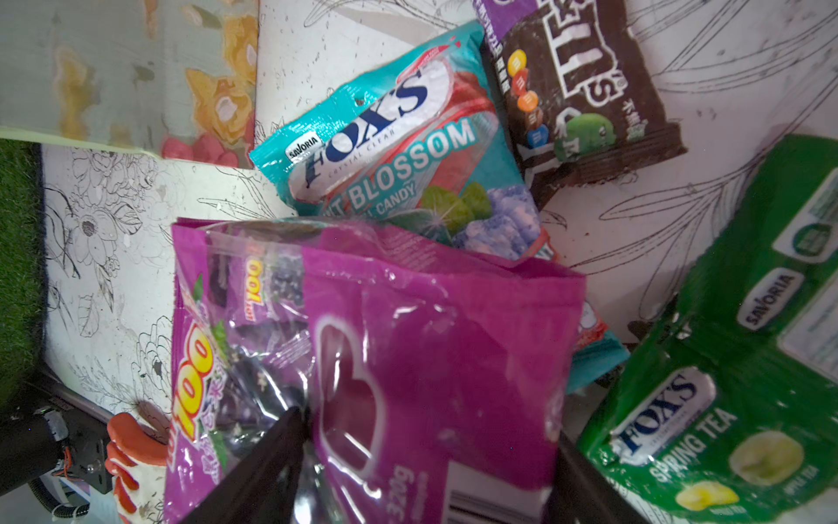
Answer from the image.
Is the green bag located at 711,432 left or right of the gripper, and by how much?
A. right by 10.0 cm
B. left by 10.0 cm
A.
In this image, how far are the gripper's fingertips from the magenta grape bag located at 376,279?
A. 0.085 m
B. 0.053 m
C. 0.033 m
B.
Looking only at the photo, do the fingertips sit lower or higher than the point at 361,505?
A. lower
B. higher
B.
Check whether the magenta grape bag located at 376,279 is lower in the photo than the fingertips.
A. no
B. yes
A.
